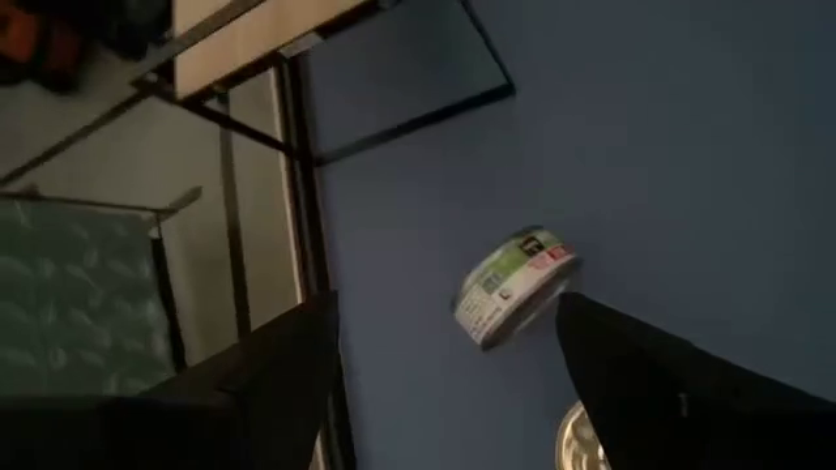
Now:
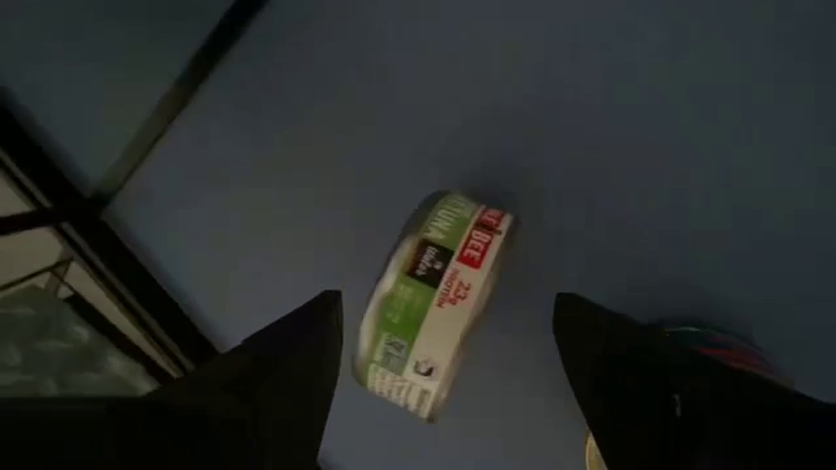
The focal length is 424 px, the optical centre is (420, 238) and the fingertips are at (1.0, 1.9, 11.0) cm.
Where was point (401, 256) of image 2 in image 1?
[517, 239]
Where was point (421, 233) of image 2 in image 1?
[531, 234]
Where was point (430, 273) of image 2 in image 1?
[530, 250]
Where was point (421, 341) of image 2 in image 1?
[511, 279]
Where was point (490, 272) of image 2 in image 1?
[560, 266]
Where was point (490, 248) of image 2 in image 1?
[564, 257]
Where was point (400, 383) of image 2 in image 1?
[486, 300]
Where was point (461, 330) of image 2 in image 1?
[535, 282]
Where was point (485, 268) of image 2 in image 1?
[558, 262]
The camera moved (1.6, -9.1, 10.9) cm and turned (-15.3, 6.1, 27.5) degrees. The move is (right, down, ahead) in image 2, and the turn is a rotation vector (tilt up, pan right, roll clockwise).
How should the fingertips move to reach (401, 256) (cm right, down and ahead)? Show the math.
In image 1: (517, 239)
Lens distortion: small
Corrected for the turn = (517, 239) rotated by (15.3, -6.1, -27.5) degrees = (437, 92)
Disparity in y = 92 − 256 = -164 px
Pixels from centre = 92 − 238 = -146 px
Depth = (focal length × move down − pixels from centre × move ahead) ÷ disparity = (424 × (-9.1) − (-146) × 10.9) ÷ (-164) = (-3858.4 − (-1591.4)) ÷ (-164) = -2267 ÷ (-164) = 13.8 cm
Right of the camera = (x − centre x) × depth ÷ focal length = (401 − 420) × 13.8 ÷ 424 = -0.6 cm
Down from the camera = (y − centre y) × depth ÷ focal length = (256 − 238) × 13.8 ÷ 424 = 0.6 cm
Offset = (right, down, depth) − fingertips = (-0.6, 0.6, 13.8) − (1.0, 1.9, 11.0) = (-1.6, -1.3, 2.8) cm
If I closed now, would that point be between the fingertips? no
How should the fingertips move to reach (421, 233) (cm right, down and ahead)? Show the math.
In image 1: (531, 234)
Lens distortion: small
Corrected for the turn = (531, 234) rotated by (15.3, -6.1, -27.5) degrees = (448, 80)
Disparity in y = 80 − 233 = -153 px
Pixels from centre = 80 − 238 = -158 px
Depth = (focal length × move down − pixels from centre × move ahead) ÷ disparity = (424 × (-9.1) − (-158) × 10.9) ÷ (-153) = (-3858.4 − (-1722.2)) ÷ (-153) = -2136.2 ÷ (-153) = 14.0 cm
Right of the camera = (x − centre x) × depth ÷ focal length = (421 − 420) × 14.0 ÷ 424 = 0.0 cm
Down from the camera = (y − centre y) × depth ÷ focal length = (233 − 238) × 14.0 ÷ 424 = -0.2 cm
Offset = (right, down, depth) − fingertips = (0.0, -0.2, 14.0) − (1.0, 1.9, 11.0) = (-1.0, -2.1, 3.0) cm
If I closed now, would that point be between the fingertips? no
